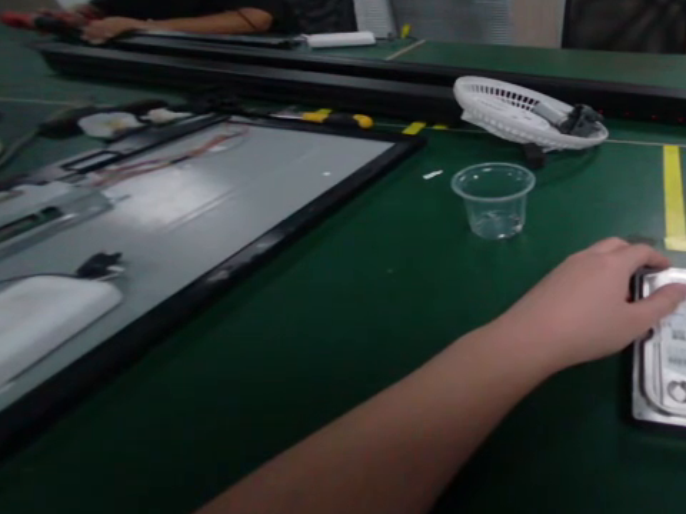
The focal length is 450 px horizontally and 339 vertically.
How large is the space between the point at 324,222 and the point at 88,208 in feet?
0.769

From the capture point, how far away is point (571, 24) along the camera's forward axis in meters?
1.253

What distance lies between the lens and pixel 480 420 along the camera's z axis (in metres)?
0.259

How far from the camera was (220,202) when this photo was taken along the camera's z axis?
1.842 ft

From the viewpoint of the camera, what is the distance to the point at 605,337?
0.879 ft

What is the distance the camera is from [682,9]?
3.209ft

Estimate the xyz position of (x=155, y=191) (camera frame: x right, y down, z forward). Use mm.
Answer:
(-184, -101, 612)

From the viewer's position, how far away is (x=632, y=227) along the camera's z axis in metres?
0.389

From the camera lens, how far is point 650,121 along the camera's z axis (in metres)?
0.531

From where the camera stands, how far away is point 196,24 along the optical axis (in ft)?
4.126

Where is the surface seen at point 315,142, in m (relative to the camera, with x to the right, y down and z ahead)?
(-0.043, -0.194, 0.639)

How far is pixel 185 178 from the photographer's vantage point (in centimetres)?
62.5

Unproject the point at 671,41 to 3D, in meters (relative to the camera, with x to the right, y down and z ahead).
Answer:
(0.972, -0.895, 1.055)
